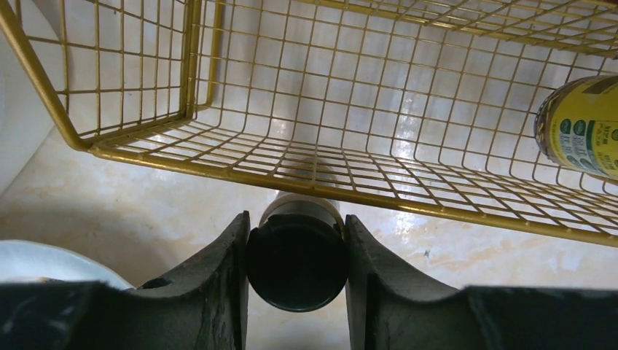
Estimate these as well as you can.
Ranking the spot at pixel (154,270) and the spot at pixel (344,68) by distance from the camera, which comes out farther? spot at pixel (154,270)
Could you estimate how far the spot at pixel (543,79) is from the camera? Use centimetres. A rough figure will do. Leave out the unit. 19
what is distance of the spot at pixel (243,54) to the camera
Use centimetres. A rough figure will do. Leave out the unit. 20
